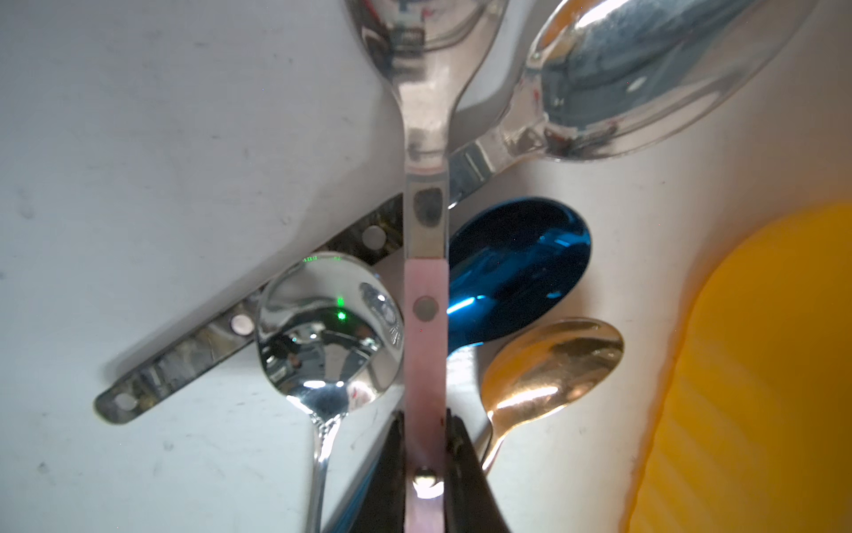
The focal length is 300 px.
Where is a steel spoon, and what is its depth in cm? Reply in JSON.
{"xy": [551, 365], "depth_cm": 8.9}
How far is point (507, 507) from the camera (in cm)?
13.2
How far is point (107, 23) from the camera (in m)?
0.07
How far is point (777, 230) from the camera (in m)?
0.09
